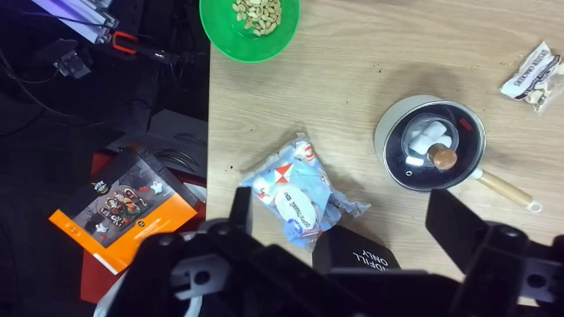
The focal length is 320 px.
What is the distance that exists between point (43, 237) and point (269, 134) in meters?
1.664

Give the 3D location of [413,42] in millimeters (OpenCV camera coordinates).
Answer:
(235, -210, 579)

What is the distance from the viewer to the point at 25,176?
61.45 inches

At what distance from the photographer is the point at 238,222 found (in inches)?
4.93

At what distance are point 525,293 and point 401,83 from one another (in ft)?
1.778

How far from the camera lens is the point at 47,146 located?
1.502 meters

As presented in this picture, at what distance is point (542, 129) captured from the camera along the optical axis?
0.636m

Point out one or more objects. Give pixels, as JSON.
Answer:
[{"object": "small clear cup", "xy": [453, 133]}]

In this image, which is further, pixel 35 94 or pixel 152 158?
pixel 152 158

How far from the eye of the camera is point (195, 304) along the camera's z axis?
81.5 centimetres

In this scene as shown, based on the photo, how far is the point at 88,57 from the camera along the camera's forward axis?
1.852 feet

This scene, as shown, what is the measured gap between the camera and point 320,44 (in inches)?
22.78

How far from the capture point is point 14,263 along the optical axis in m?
1.747

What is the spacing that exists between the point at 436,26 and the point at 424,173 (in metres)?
0.261

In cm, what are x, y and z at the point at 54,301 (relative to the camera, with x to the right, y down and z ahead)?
(-129.2, 80.5, 184.3)

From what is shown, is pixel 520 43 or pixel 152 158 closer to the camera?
pixel 520 43

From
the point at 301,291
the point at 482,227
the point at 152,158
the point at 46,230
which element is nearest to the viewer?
the point at 301,291

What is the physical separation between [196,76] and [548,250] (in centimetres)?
112.6
